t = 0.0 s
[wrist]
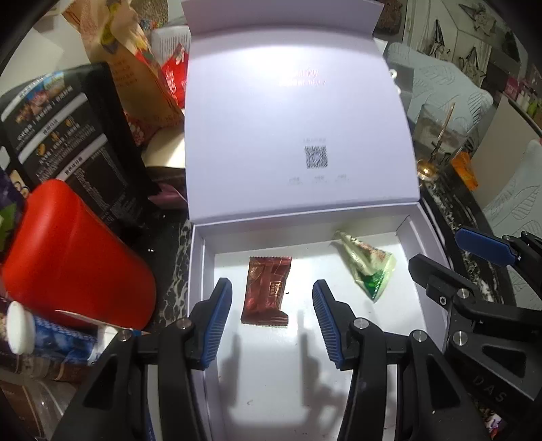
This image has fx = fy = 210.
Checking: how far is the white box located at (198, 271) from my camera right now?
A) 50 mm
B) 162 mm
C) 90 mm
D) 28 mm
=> B) 162 mm
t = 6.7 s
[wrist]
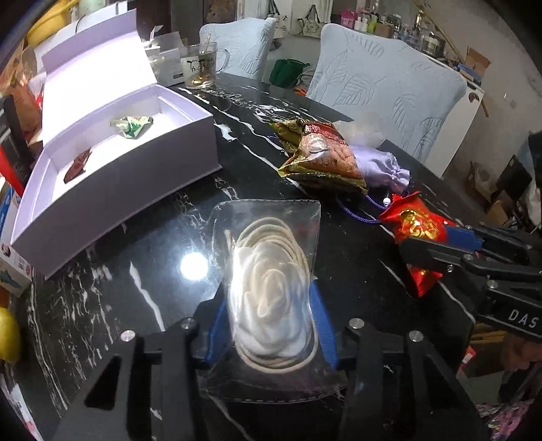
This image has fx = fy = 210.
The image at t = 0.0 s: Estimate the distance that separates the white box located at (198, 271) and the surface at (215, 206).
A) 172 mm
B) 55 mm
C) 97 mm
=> B) 55 mm
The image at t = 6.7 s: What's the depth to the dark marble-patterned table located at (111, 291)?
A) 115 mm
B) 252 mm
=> A) 115 mm
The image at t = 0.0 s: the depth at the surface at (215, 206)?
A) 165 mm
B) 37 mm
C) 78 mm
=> A) 165 mm
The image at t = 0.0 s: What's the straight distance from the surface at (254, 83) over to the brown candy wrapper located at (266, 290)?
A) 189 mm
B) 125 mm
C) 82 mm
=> A) 189 mm
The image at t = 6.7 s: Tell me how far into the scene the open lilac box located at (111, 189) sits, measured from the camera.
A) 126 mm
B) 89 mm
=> A) 126 mm
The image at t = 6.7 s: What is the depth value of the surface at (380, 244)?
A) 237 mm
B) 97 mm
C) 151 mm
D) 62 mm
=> C) 151 mm
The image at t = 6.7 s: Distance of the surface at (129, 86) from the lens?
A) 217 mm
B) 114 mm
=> A) 217 mm
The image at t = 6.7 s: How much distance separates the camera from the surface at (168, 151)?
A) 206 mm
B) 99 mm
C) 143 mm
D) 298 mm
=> C) 143 mm
